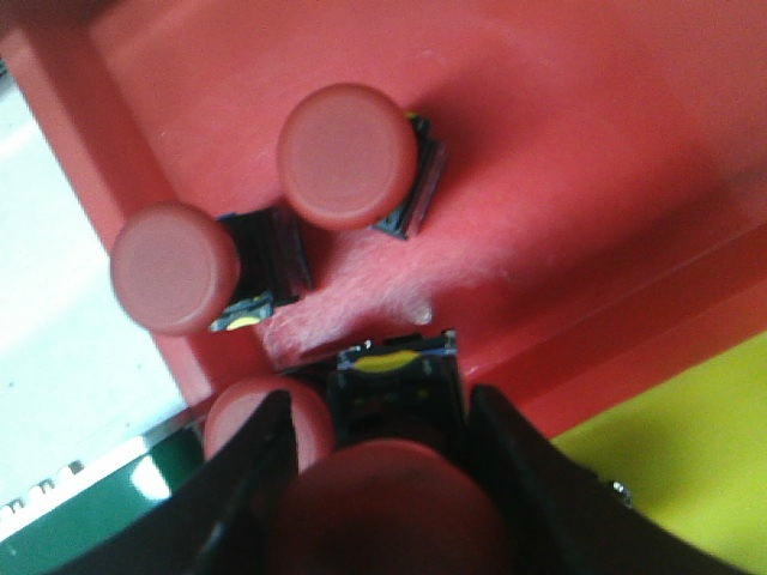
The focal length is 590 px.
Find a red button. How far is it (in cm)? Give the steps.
Pixel: (348, 150)
Edges: (346, 84), (346, 228)
Span in pixels = 228 - 84 = 144 px
Physical span ~ 3.8 cm
Distance = focal length * physical span / span in pixels = 590 * 3.8 / 144 = 15.6 cm
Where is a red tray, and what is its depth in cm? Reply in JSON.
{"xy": [590, 248], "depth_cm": 21.5}
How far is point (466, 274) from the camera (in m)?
0.225
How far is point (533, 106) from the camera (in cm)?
21.7
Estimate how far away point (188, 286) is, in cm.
16.6
